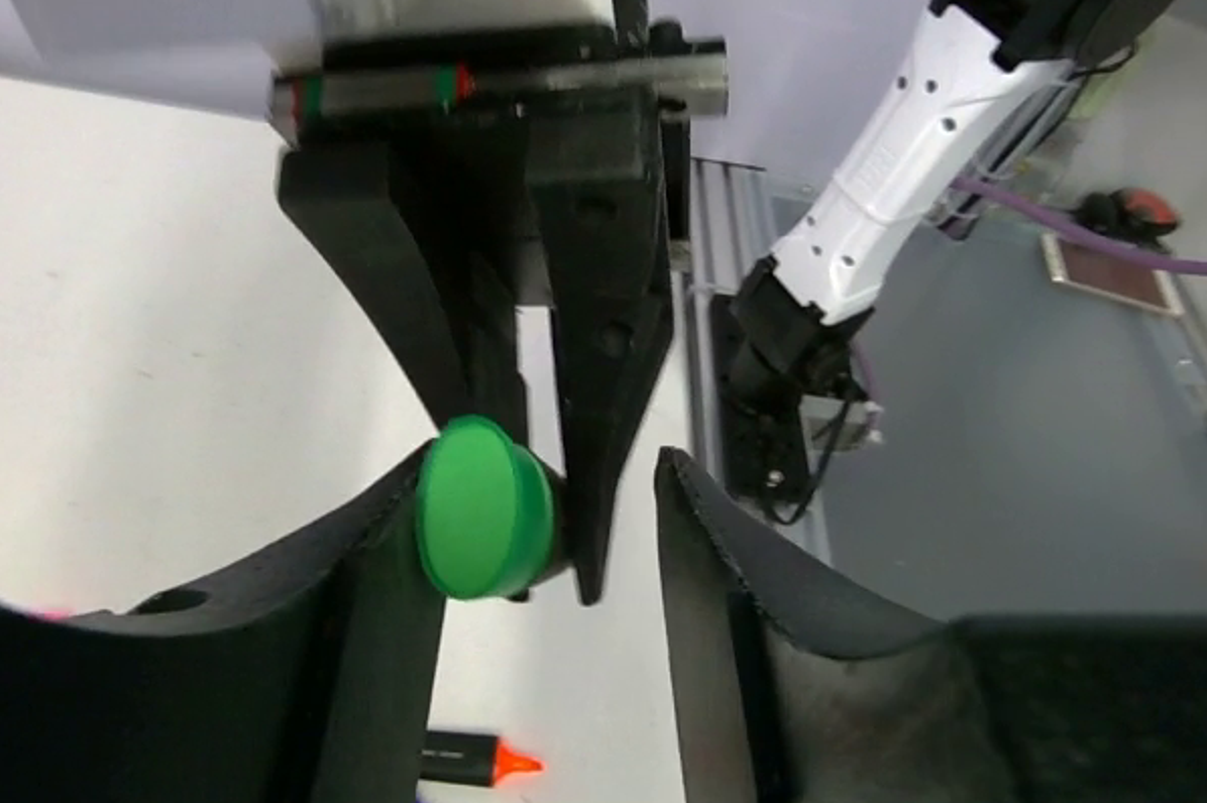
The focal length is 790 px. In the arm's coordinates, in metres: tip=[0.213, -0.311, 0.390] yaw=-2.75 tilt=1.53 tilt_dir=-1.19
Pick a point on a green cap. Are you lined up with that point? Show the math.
Green cap: pixel (483, 487)
Where the gripper would land, going straight down: (464, 797)
Error right in the image ≈ -0.014 m, ignoring height (the point only appears right of the landing spot because of the viewpoint)
Error up in the image ≈ -0.021 m, ignoring height (the point only appears above the landing spot because of the viewpoint)
Image right, in the arm's axes = (cos(yaw), sin(yaw)) = (cos(-2.75), sin(-2.75)) = (-0.924, -0.382)
Image up, in the arm's axes = (-sin(yaw), cos(yaw)) = (0.382, -0.924)
Move = error right · image right + error up · image up = -0.014 · (-0.924, -0.382) + (-0.021) · (0.382, -0.924) = (0.005, 0.025) m
Target = tip + move = (0.213, -0.311) + (0.005, 0.025) = (0.218, -0.286) m
Length of the move = √(0.005² + 0.025²) = 0.025 m
Lined up (within 0.02 m)? 0.025 ≥ 0.02, so no
